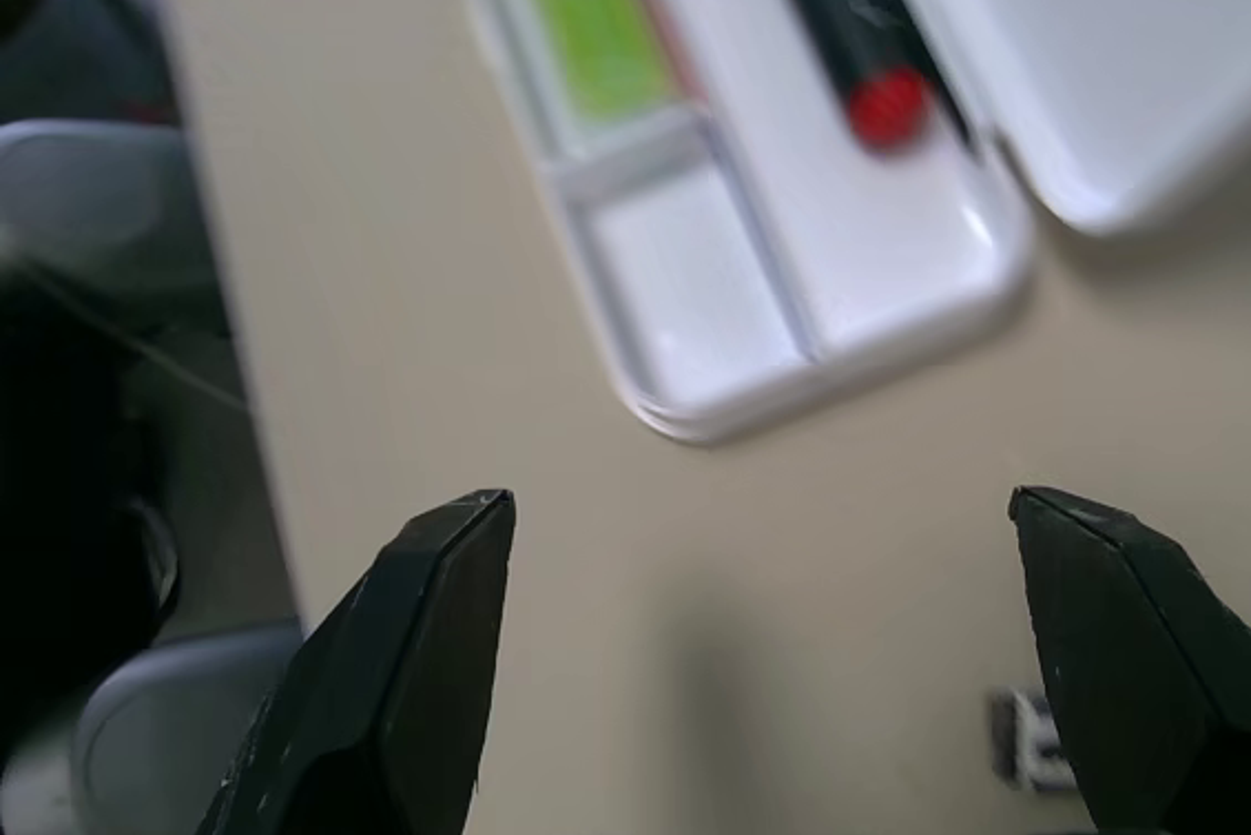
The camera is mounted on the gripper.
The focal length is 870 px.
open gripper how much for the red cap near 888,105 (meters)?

0.016

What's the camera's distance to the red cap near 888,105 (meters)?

0.173

